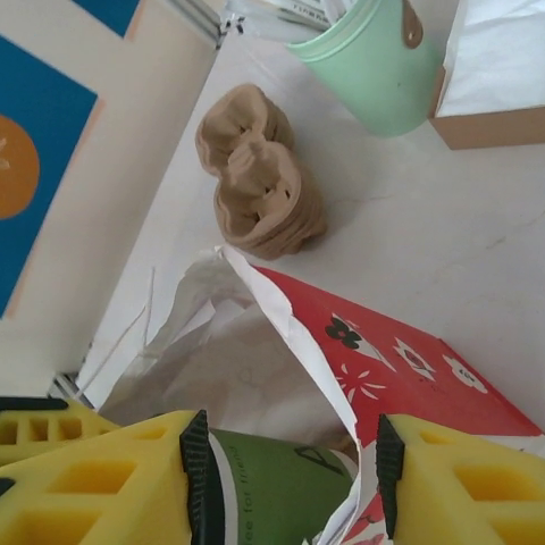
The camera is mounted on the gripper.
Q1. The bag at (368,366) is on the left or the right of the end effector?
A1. right

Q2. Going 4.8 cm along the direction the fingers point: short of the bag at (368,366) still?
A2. yep

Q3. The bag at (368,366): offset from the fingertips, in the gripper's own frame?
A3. right by 3.3 cm, down by 4.9 cm, forward by 8.4 cm

